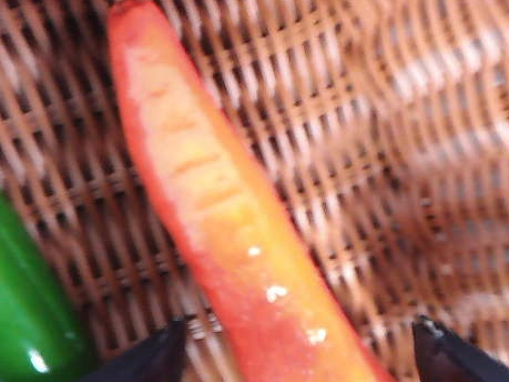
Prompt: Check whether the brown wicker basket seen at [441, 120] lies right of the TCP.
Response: yes

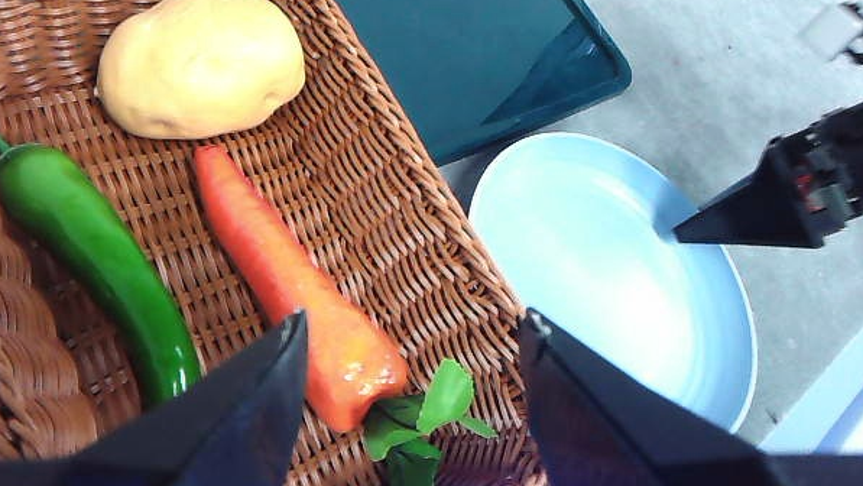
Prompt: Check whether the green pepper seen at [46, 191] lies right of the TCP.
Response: no

